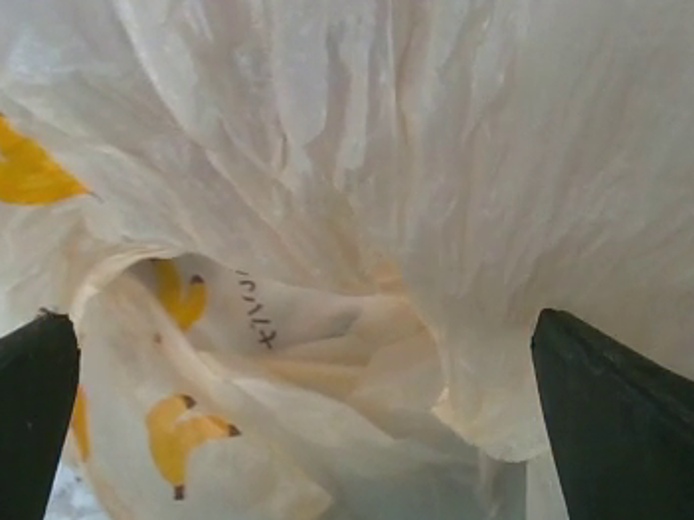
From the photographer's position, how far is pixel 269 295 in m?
0.326

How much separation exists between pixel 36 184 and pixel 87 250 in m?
0.026

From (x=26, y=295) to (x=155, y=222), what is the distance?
0.224ft

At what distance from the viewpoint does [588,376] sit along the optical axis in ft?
0.407

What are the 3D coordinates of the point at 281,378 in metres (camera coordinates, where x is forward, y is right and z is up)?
(0.303, -0.025, -0.046)

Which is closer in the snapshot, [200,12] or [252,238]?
[200,12]

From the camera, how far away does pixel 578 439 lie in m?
0.130

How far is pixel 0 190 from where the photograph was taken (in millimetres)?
233

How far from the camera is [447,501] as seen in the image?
0.286m

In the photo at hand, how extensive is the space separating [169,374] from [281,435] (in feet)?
0.177

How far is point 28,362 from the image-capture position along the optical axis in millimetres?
127

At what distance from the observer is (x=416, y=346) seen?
0.294 meters

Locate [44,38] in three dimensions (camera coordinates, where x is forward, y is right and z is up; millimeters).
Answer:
(198, -79, 58)

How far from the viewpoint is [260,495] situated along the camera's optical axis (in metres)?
0.306

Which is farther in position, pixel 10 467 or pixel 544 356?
pixel 544 356

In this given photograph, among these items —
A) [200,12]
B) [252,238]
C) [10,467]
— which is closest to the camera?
[10,467]

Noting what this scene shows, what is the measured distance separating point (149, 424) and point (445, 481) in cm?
12.0

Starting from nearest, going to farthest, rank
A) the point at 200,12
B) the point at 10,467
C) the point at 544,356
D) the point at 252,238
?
1. the point at 10,467
2. the point at 544,356
3. the point at 200,12
4. the point at 252,238

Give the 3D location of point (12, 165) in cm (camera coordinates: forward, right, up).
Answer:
(22.7, -9.9, 2.8)

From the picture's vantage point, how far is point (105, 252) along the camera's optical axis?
0.242 metres

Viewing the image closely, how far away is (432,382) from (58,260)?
0.443 ft

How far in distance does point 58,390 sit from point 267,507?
180mm
